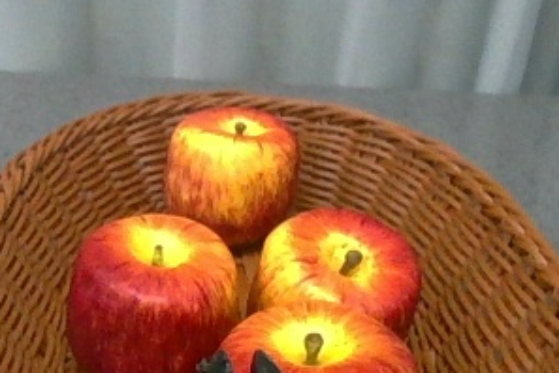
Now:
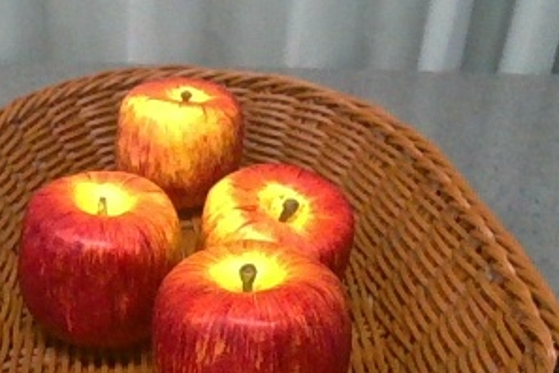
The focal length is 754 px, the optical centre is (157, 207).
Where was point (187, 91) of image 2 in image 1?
[241, 122]
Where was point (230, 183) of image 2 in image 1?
[289, 231]
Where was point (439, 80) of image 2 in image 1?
[498, 103]
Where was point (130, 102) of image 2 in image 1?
[183, 134]
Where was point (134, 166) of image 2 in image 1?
[185, 201]
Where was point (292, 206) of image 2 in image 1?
[355, 257]
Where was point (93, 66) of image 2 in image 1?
[138, 82]
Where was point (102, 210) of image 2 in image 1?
[158, 260]
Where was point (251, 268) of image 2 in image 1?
[317, 337]
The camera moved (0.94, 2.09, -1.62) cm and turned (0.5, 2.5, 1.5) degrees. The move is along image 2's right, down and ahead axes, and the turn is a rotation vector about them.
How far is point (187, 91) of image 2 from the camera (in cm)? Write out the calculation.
Same point in image 1: (241, 122)
Lens distortion: small
With the camera's turn undone = (241, 122) rotated by (-0.5, -2.5, -1.5) degrees = (206, 127)
Shift in y = 127 - 91 = 36 px
Pixels from centre = 127 - 207 = -80 px
Depth = (focal length * move down - pixels from centre * move ahead) / shift = (754 * 2.09 - (-80) * (-1.62)) / 36 = (1575.86 - 129.6) / 36 = 1446.26 / 36 = 40.2 cm
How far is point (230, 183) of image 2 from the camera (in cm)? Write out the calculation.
Same point in image 1: (289, 231)
Lens distortion: small
With the camera's turn undone = (289, 231) rotated by (-0.5, -2.5, -1.5) degrees = (256, 234)
Shift in y = 234 - 183 = 51 px
Pixels from centre = 234 - 207 = 27 px
Depth = (focal length * move down - pixels from centre * move ahead) / shift = (754 * 2.09 - 27 * (-1.62)) / 51 = (1575.86 - (-43.74)) / 51 = 1619.6 / 51 = 31.8 cm
